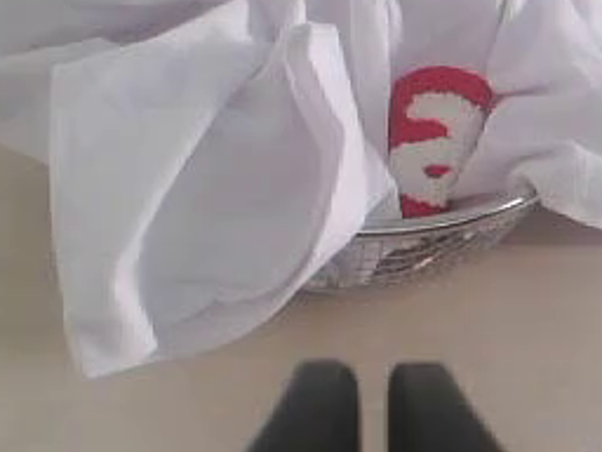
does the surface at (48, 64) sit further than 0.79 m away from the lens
no
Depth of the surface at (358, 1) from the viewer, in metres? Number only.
0.428
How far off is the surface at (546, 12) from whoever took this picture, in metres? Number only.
0.445
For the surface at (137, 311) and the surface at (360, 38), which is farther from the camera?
surface at (360, 38)
